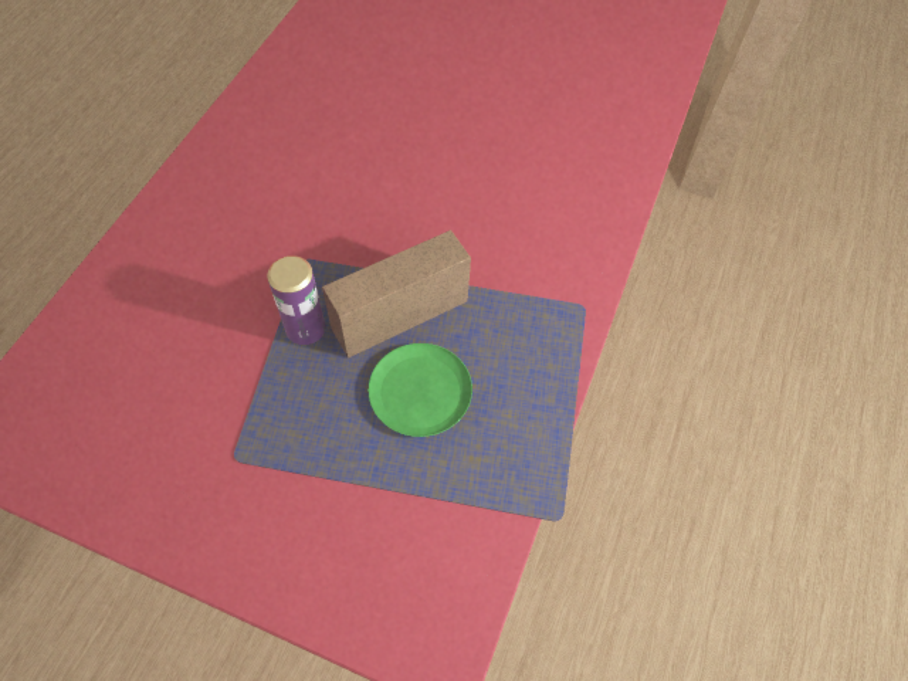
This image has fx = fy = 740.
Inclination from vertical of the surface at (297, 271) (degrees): 90
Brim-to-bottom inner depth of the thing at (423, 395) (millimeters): 10
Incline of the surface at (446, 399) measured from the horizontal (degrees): 0
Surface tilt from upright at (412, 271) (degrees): 90
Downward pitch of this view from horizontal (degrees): 60
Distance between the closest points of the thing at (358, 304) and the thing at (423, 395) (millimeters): 24
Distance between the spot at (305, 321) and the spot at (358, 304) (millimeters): 81
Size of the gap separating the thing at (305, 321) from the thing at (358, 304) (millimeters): 8
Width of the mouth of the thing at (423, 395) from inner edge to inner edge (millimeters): 130
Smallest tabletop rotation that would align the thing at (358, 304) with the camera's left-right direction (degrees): 30
